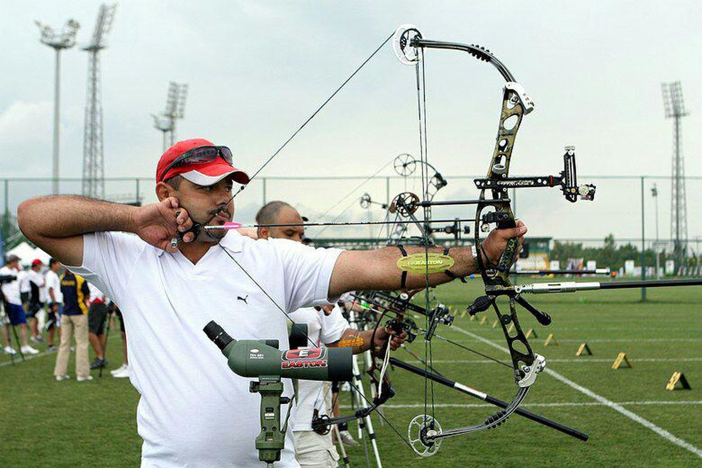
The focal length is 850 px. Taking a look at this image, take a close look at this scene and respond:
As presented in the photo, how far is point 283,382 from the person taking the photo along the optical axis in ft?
8.46

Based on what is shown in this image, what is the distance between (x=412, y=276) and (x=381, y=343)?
1815 millimetres

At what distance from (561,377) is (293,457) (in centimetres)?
917

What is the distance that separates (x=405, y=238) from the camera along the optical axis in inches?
164

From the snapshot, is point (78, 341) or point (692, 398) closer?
point (692, 398)

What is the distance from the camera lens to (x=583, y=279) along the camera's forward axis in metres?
25.9

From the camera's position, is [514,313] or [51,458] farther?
[51,458]

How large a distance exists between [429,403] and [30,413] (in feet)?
14.2

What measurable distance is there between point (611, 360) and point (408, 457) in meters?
7.00

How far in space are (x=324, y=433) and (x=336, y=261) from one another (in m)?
2.19

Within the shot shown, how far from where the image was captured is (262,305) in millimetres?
2670

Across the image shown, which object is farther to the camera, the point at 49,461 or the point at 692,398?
the point at 692,398

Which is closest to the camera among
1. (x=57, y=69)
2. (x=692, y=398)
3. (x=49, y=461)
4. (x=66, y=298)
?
(x=49, y=461)

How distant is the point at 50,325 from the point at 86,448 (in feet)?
30.2

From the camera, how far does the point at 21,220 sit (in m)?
2.79

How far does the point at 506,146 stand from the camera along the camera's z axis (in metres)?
2.87

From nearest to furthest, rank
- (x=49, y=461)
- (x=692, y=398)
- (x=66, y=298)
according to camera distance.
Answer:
(x=49, y=461), (x=692, y=398), (x=66, y=298)

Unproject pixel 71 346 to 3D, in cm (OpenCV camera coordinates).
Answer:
(-569, 229, 1738)

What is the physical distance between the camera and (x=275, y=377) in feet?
7.23

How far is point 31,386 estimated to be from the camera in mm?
11250

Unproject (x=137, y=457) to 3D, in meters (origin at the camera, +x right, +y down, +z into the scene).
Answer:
(-1.80, 1.88, 7.19)

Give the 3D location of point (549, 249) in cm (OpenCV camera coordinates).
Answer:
(654, 51, 2819)

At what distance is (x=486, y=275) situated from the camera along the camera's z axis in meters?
2.72
